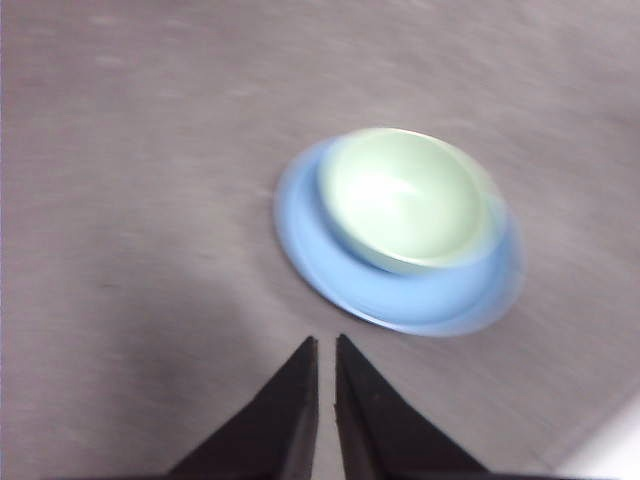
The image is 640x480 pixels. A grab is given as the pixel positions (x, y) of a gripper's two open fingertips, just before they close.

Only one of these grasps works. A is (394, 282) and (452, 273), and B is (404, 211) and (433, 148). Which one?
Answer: B

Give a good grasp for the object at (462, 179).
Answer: [[323, 248], [372, 239]]

